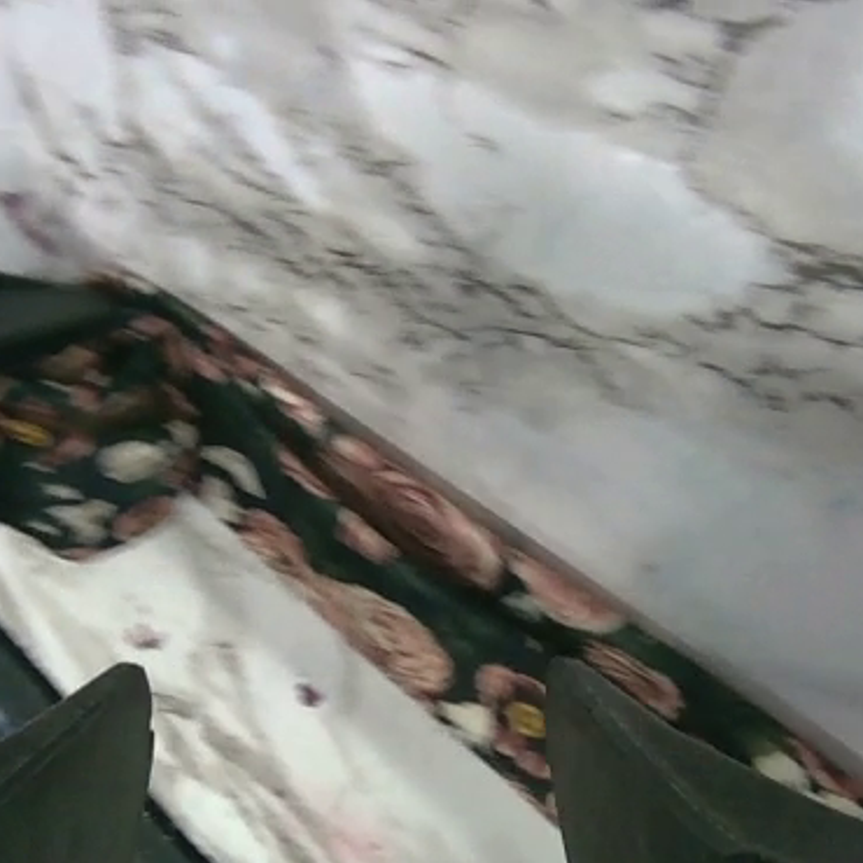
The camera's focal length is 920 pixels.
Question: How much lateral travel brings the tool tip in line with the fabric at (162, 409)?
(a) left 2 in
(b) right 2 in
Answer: (a)

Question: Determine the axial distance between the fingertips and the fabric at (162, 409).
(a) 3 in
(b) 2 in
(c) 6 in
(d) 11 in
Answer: (a)

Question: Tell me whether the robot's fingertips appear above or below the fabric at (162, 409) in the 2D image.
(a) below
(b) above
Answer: (a)

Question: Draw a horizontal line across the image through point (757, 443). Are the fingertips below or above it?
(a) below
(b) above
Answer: (a)

